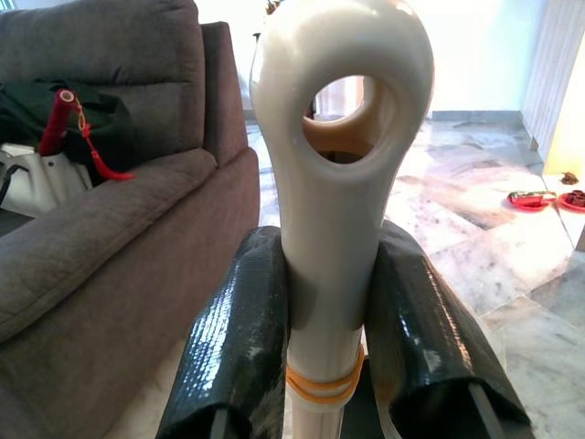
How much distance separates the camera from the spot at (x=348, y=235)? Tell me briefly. 0.070 m.
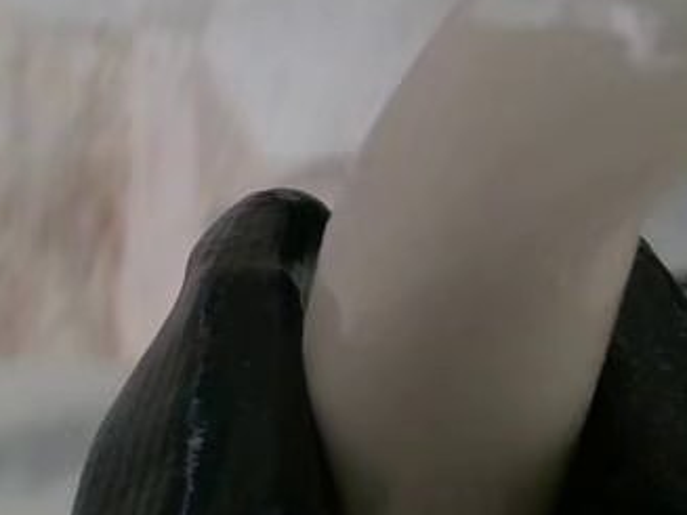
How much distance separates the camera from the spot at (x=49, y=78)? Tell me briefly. 0.783 m.
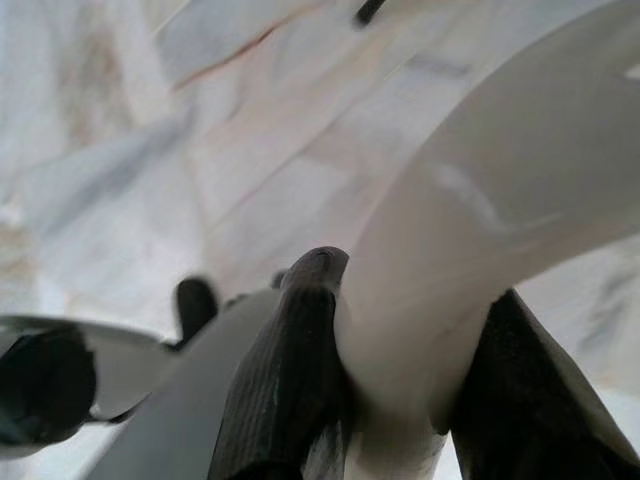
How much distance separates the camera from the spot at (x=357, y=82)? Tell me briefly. 0.637 m.
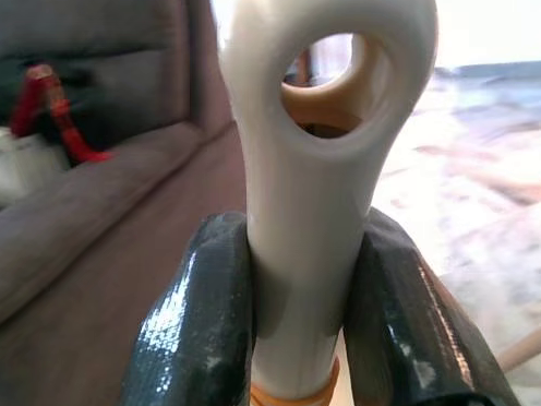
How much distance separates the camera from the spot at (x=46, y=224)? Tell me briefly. 0.769 m.
